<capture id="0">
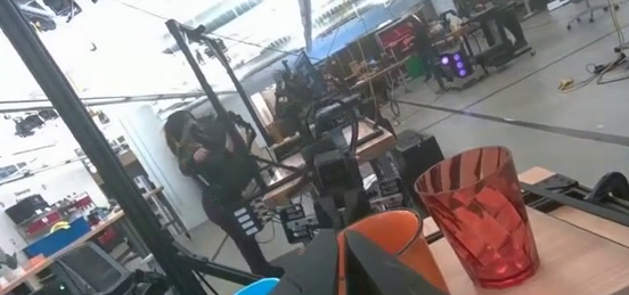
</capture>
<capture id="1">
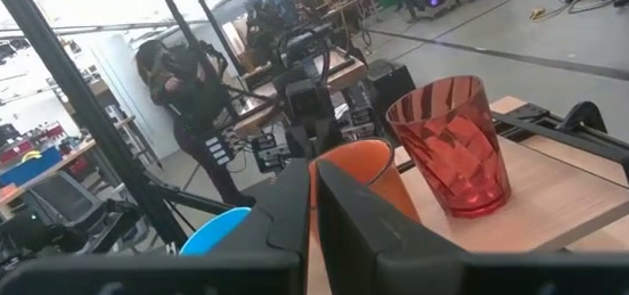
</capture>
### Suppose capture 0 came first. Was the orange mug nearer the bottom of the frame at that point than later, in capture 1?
Yes

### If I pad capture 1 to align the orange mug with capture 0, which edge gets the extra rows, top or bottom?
Top

